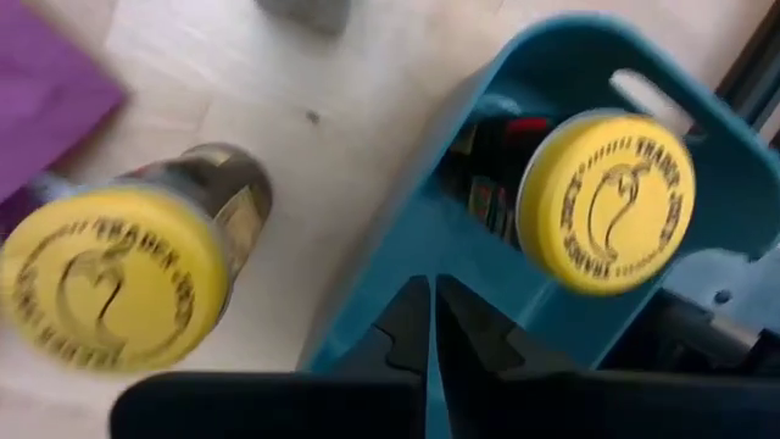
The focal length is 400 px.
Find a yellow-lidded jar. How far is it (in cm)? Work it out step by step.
Pixel: (607, 187)
Edge pixels: (551, 274), (661, 126)
Span in pixels = √((661 − 551)² + (274 − 126)²) = 184 px
Real span ≈ 4.8 cm
Depth = focal length × real span ÷ span in pixels = 400 × 4.8 ÷ 184 = 10.4 cm
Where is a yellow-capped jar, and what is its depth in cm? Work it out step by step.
Pixel: (123, 257)
Edge pixels: (112, 183), (179, 358)
Span in pixels = √((179 − 112)² + (358 − 183)²) = 187 px
Real span ≈ 4.7 cm
Depth = focal length × real span ÷ span in pixels = 400 × 4.7 ÷ 187 = 10.1 cm
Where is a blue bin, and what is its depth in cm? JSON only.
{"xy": [549, 73], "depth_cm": 16.8}
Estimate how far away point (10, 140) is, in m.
0.153
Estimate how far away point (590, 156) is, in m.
0.100
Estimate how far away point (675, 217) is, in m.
0.110
